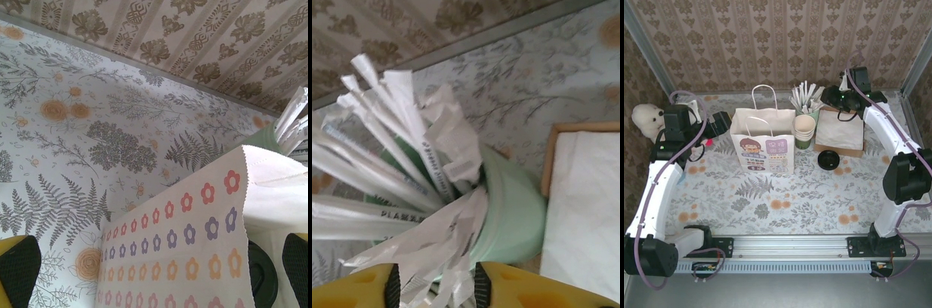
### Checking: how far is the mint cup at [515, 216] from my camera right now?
about 7.9 inches

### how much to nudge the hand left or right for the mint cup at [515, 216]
2.2 inches to the right

